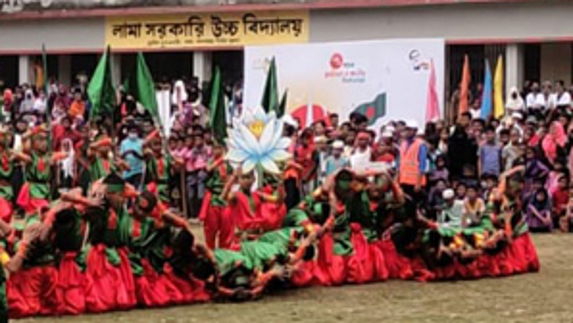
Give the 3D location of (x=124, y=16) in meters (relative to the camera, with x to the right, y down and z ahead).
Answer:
(-4.16, -3.72, 41.08)

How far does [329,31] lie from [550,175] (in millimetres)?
14713

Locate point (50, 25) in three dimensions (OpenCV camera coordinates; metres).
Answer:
(-6.22, -3.58, 42.38)

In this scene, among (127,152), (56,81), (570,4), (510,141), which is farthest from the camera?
(56,81)

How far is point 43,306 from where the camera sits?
507 inches

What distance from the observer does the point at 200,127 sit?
27376 mm

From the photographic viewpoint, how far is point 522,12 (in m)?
34.9

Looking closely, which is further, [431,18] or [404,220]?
[431,18]

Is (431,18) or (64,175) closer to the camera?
(64,175)

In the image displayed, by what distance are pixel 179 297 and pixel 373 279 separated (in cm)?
271

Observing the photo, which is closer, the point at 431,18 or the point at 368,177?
the point at 368,177

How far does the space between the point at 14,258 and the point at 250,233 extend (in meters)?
4.73

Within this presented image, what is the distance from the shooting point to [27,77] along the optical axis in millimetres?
43035

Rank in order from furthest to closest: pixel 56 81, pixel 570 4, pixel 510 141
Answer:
pixel 56 81
pixel 570 4
pixel 510 141

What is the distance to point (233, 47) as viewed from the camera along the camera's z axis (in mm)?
39272

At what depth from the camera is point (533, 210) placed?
23.8 metres

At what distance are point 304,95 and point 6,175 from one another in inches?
467

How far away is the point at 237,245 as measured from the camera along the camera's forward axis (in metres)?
16.1

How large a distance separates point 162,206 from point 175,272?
1.90 feet

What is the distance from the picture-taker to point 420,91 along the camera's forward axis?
82.1ft

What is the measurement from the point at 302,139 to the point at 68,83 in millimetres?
21787

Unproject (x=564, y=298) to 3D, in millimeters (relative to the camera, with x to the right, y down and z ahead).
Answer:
(2475, 1224, 14295)

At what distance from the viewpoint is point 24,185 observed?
15024mm
